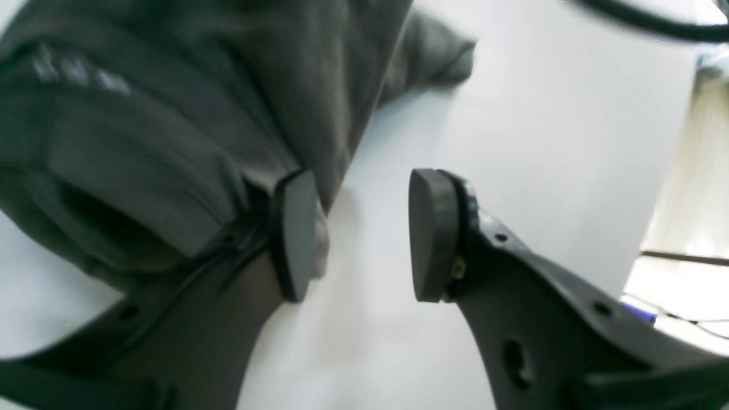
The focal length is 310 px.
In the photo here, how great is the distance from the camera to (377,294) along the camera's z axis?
17.5cm

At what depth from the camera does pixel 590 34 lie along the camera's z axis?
189 millimetres

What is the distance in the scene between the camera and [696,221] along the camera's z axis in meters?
1.123

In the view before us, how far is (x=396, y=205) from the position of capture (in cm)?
17.8

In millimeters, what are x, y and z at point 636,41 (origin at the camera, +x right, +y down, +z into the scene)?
(167, -104, 191)

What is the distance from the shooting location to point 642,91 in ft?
0.629

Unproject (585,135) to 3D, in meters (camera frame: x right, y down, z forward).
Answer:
(0.131, -0.045, 0.188)

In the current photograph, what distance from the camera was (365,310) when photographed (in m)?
0.174

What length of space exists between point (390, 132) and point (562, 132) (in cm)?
10.5

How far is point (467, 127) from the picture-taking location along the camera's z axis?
184 millimetres

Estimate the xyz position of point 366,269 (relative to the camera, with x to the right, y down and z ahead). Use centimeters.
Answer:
(-0.2, 3.5, 17.5)

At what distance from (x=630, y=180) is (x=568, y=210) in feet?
0.154

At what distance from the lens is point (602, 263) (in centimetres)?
19.0

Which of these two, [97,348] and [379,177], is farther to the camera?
[379,177]

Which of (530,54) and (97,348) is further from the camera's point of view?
(530,54)

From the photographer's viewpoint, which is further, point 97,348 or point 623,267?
point 623,267

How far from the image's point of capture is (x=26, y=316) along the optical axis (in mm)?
159

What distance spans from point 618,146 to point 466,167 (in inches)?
3.91

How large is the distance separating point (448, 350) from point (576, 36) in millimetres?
205

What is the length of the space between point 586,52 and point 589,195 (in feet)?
0.287

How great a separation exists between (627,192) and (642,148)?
30 mm
